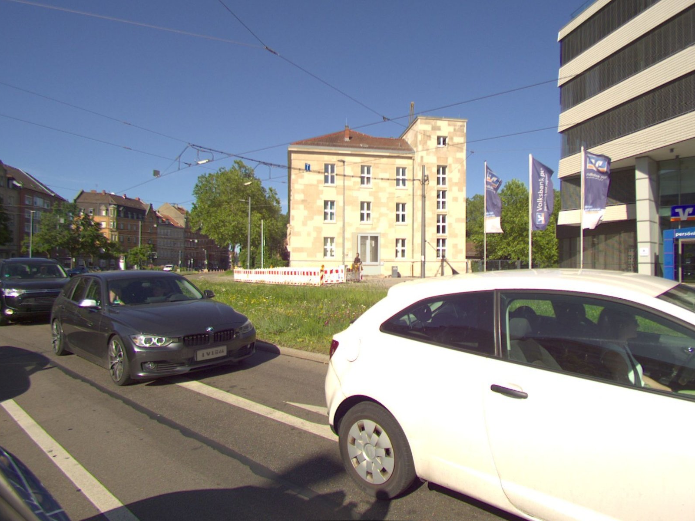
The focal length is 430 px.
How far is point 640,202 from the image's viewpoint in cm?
2776

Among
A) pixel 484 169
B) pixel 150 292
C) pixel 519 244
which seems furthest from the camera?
pixel 519 244

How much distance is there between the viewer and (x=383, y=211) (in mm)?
42957

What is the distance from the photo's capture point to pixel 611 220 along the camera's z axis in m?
31.4

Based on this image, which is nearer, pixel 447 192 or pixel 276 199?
pixel 447 192

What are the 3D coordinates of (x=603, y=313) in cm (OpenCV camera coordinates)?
(151, 30, 251)

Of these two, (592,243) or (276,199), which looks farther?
(276,199)

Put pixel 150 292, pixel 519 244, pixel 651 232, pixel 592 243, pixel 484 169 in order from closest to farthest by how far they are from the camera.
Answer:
pixel 150 292 → pixel 484 169 → pixel 651 232 → pixel 592 243 → pixel 519 244

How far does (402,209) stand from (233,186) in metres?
30.3

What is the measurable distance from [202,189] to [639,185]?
5506cm

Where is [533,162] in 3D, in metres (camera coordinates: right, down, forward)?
(9.91, -5.07, 22.72)

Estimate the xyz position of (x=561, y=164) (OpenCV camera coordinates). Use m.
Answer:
(17.21, -7.47, 34.25)

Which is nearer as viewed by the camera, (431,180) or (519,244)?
(431,180)

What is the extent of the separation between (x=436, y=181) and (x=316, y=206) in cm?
1196

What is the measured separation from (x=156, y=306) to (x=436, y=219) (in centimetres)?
3810

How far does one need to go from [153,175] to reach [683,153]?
31173mm

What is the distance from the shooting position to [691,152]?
26317 millimetres

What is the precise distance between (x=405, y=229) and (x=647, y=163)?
21.2 metres

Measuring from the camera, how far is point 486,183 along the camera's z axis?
2436cm

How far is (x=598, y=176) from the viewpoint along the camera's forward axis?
21.1 metres

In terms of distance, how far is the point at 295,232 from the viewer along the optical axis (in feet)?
137

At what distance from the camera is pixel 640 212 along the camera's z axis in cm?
2782

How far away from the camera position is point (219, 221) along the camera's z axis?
6140 cm
